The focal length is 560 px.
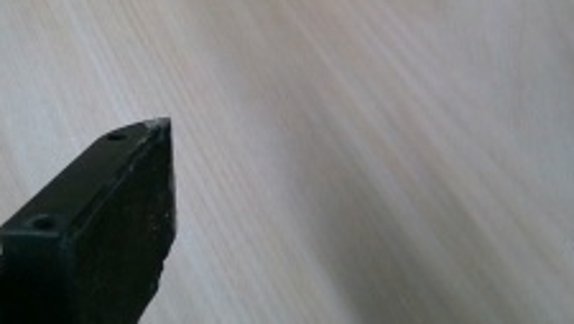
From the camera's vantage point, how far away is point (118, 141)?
0.088m

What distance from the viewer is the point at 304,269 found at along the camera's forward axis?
15.1cm

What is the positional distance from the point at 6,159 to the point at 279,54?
87mm

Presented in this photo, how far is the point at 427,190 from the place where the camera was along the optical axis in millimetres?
148

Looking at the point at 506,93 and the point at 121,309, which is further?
the point at 506,93

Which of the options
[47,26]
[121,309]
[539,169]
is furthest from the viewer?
[47,26]

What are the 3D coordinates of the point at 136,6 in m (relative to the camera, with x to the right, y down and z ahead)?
(-0.046, -0.048, 0.169)

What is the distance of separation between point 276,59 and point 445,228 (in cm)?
6.6

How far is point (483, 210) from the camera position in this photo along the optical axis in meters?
0.145

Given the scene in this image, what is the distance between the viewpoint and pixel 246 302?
15.3 centimetres

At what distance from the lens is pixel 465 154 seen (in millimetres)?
147

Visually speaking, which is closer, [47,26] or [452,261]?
[452,261]

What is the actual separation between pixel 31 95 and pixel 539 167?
0.148 metres

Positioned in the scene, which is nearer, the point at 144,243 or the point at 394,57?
the point at 144,243

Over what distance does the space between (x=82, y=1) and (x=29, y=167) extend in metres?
0.053

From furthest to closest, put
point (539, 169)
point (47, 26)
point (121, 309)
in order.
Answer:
point (47, 26)
point (539, 169)
point (121, 309)

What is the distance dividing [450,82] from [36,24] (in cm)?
12.7

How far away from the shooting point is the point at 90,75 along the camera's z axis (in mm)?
169

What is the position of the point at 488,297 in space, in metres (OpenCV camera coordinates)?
(0.052, 0.034, 0.142)

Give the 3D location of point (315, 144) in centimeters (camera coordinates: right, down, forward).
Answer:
(0.8, -0.5, 15.5)

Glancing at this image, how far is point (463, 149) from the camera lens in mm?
147

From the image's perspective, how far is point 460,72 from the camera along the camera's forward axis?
14.9 cm

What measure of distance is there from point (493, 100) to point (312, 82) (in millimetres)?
50
